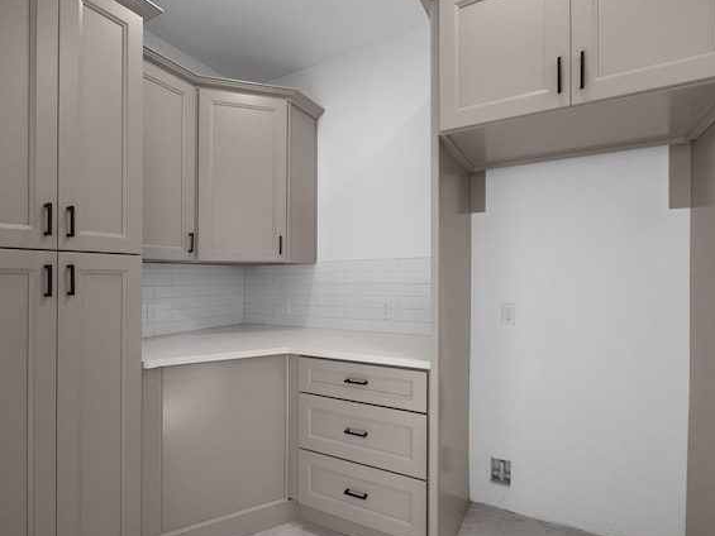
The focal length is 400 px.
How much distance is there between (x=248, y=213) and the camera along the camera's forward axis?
7.74 ft

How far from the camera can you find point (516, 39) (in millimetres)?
1419

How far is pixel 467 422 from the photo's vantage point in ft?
6.96

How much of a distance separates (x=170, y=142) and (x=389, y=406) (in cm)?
171

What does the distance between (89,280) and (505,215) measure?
1.90 meters

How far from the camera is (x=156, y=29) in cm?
234

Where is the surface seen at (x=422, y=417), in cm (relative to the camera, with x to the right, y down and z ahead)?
(27, 63, 166)

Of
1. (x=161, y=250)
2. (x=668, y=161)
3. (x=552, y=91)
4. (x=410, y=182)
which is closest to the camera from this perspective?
(x=552, y=91)

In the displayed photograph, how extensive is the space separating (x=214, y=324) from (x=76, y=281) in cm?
140

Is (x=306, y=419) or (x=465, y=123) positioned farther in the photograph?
(x=306, y=419)

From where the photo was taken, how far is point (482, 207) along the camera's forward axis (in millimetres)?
2127

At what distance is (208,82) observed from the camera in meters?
2.22

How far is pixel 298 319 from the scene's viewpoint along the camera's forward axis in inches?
111

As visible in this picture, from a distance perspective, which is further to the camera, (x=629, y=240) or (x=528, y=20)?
(x=629, y=240)

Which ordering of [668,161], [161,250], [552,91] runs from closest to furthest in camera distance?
[552,91] < [668,161] < [161,250]

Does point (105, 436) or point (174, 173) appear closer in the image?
point (105, 436)

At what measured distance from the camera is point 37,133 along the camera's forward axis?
4.31ft

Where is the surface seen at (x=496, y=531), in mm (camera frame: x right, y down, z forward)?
(678, 1283, 1912)

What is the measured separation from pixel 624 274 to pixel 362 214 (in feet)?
4.87

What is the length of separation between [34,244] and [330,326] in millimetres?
1708

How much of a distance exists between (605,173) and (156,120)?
220 cm

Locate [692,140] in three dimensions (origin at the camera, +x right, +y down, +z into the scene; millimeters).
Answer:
(1427, -540, 1663)

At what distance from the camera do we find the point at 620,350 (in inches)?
71.4
